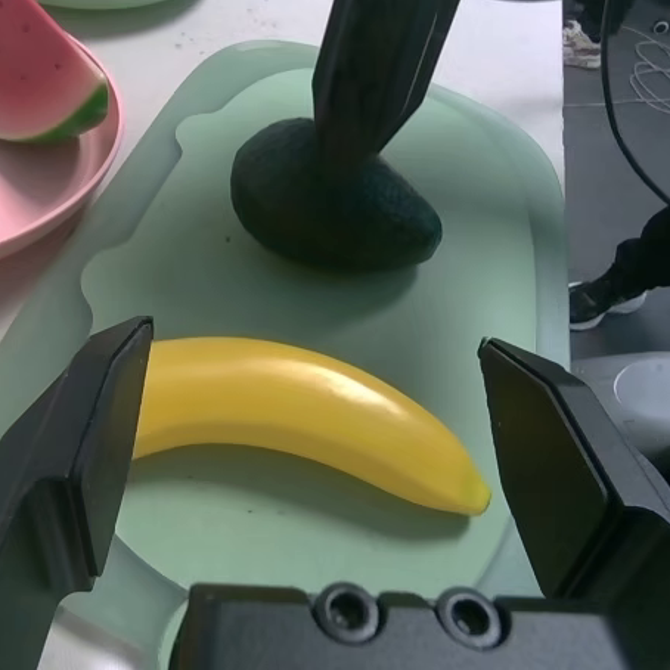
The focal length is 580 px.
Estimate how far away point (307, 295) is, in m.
0.25
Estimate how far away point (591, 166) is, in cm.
180.0
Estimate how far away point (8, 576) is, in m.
0.07
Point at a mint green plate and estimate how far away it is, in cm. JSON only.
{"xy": [211, 514], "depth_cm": 19.1}
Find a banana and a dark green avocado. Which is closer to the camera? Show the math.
Banana: pixel (292, 400), depth ~ 18.7 cm
Dark green avocado: pixel (362, 220), depth ~ 23.4 cm
Compare the depths: 18.7 < 23.4
Closer: banana
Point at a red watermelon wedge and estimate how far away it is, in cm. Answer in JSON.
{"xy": [8, 68], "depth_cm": 24.3}
